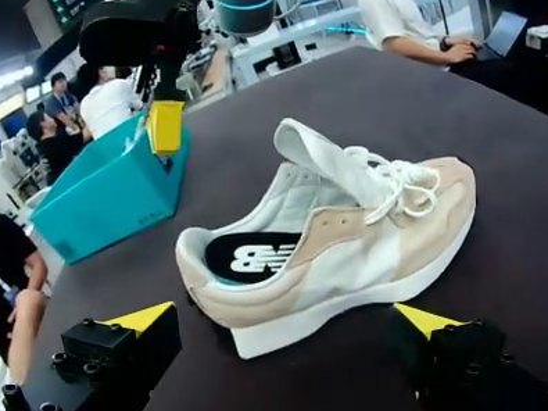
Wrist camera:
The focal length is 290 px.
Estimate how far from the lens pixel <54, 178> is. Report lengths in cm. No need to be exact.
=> 159
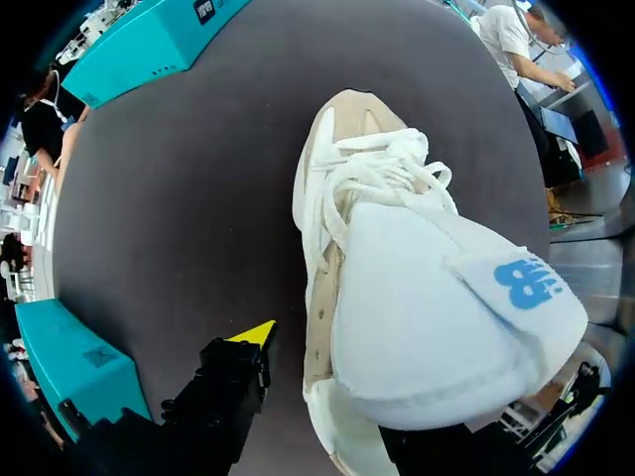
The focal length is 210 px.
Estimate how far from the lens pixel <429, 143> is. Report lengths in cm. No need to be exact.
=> 19
